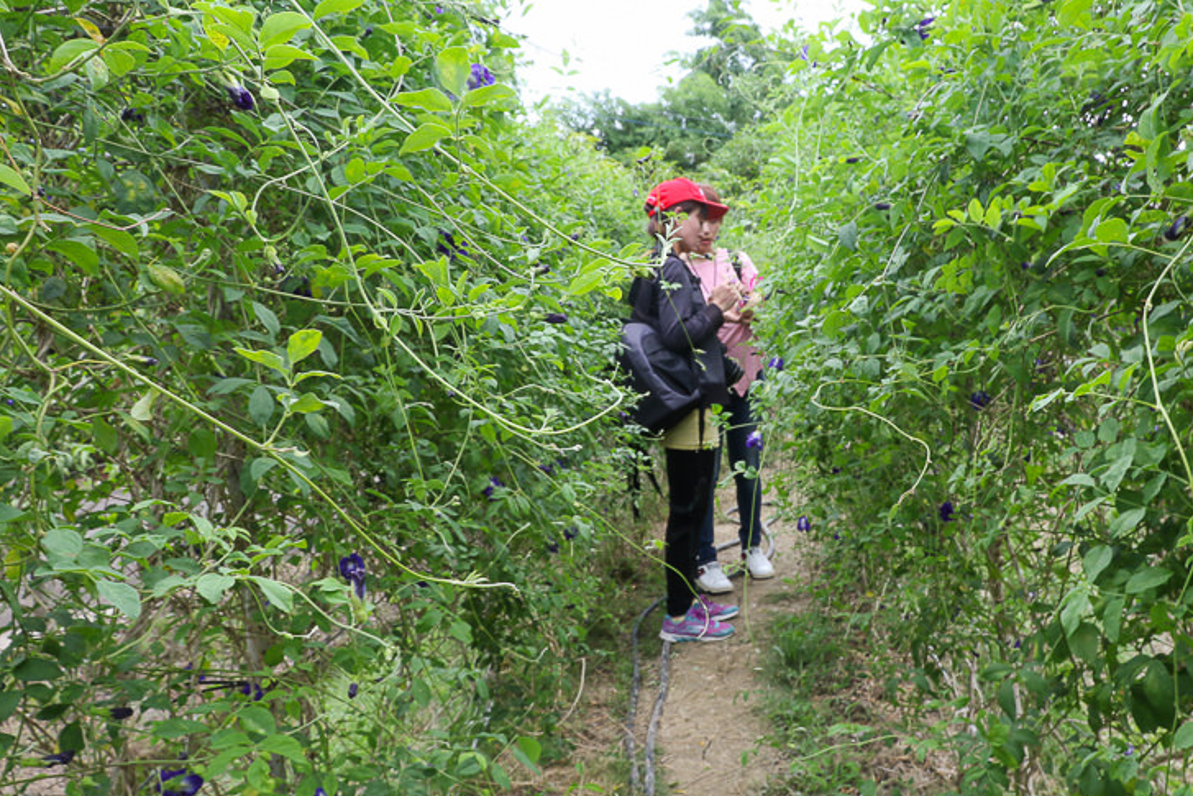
Actual length of the child wearing backpack near 694,427, please. Reply in plain English.
=> The true length of the child wearing backpack near 694,427, not its pixel size, is 1.50 metres.
Tell me how wide the black backpack near 667,365 is. Reply in plain English.
=> Width-wise, the black backpack near 667,365 comes in at 0.31 metres.
Sanity check: how long is the person in pink jacket near 734,406 really? Reply in plain English.
=> Along its longest axis, the person in pink jacket near 734,406 measures 1.40 metres.
What's the straight distance from the person in pink jacket near 734,406 over to the black backpack near 667,365? Reply in plain English.
=> Measured in 3D, the distance from the person in pink jacket near 734,406 to the black backpack near 667,365 is 0.55 metres.
I want to know how far the black backpack near 667,365 is from the camera. Reply in plain English.
=> From where the picture was taken, the black backpack near 667,365 is about 3.29 metres away.
